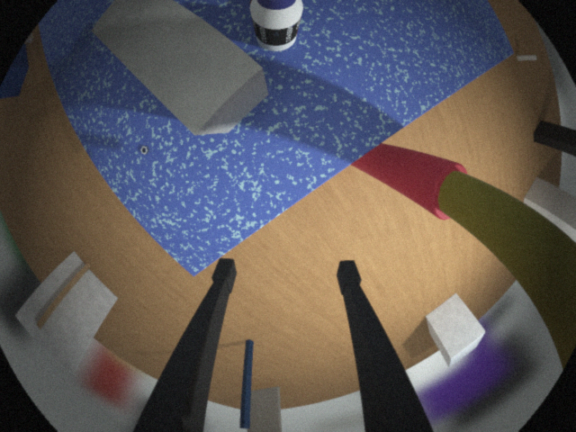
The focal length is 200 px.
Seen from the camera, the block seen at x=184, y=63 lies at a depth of 8.5 cm.
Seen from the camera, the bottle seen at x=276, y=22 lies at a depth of 9.9 cm.
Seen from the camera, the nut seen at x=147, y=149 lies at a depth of 18.4 cm.
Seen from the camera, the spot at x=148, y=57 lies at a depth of 7.8 cm.
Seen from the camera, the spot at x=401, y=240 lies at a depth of 107.5 cm.
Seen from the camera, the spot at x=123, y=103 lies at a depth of 15.8 cm.
